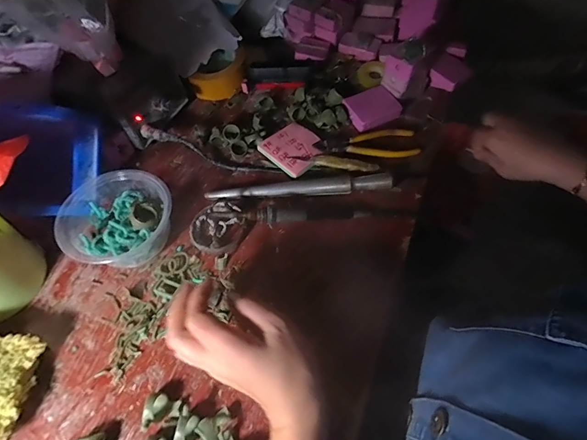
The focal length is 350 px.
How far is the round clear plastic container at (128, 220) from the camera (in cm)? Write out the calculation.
Opposite edges: (54, 223), (170, 223)
Physical size across the line of sight ≈ 13.2 cm
Size in pixels = 170 − 54 = 116 px
Distance from the camera = focal length × physical size / size in pixels = 350 × 13.2 / 116 = 39.8 cm
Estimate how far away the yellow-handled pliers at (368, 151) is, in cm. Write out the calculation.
Opposite edges: (328, 151), (418, 147)
Physical size across the line of sight ≈ 13.1 cm
Size in pixels = √((418 − 328)² + (151 − 147)²) = 90 px
Distance from the camera = focal length × physical size / size in pixels = 350 × 13.1 / 90 = 50.9 cm
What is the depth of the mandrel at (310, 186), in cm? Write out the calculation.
Opposite edges: (204, 196), (394, 181)
Physical size across the line of sight ≈ 24.9 cm
Size in pixels = √((394 − 204)² + (196 − 181)²) = 191 px
Distance from the camera = focal length × physical size / size in pixels = 350 × 24.9 / 191 = 45.6 cm
